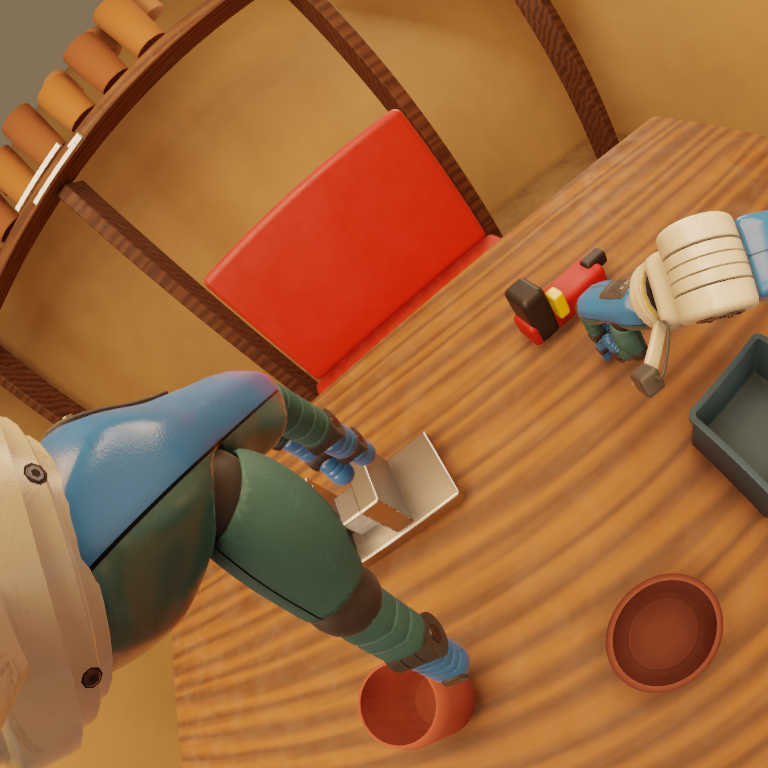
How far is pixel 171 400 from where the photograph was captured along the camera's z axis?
84mm

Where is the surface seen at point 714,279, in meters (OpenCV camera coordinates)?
(0.215, -0.068, 0.189)

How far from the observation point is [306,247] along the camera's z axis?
44.51 inches

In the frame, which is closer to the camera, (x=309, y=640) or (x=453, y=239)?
(x=309, y=640)

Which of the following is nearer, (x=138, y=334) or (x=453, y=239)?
(x=453, y=239)

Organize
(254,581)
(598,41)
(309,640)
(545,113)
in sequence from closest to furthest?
(254,581), (309,640), (598,41), (545,113)

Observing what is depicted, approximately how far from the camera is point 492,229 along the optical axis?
164.3 cm

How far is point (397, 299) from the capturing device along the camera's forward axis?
1.319 meters

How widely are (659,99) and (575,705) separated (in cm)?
260.9

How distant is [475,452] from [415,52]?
2.223 m

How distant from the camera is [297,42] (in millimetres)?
1460

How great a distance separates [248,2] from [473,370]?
5.190 ft

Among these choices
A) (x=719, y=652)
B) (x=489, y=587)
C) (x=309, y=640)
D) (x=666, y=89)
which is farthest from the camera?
(x=666, y=89)

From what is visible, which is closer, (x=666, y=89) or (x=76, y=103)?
(x=76, y=103)

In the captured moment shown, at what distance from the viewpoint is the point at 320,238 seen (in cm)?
112.8

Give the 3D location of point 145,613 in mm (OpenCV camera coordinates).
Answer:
(-39, 37, 49)

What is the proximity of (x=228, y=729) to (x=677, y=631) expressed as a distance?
0.636 m

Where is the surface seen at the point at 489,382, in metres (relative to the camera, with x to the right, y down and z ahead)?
(0.148, -0.002, 0.544)

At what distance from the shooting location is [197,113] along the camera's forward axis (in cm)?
152.5

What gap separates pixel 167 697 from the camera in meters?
1.278

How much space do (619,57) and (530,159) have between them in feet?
3.055

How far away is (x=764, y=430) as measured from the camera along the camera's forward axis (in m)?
0.263

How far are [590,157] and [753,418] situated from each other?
250.0cm
